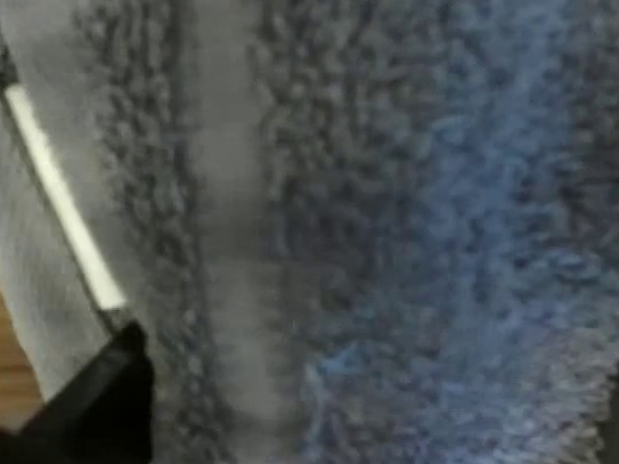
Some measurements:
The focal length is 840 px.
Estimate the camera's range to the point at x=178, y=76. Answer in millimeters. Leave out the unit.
109
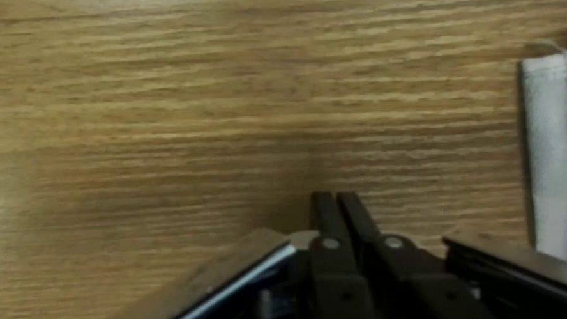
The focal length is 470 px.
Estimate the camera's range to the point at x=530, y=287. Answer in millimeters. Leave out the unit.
108
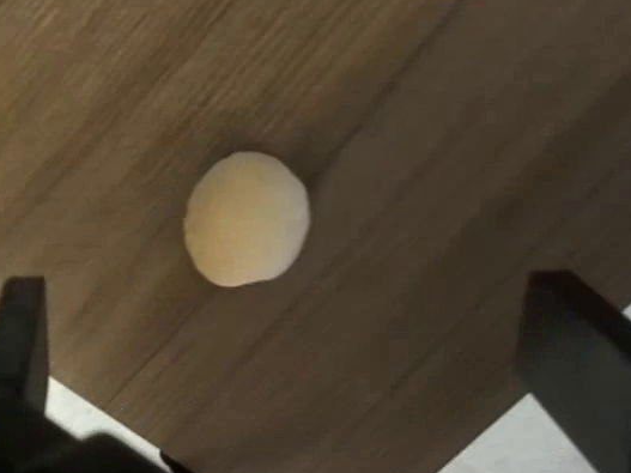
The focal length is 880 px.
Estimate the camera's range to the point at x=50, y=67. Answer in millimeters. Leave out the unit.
332
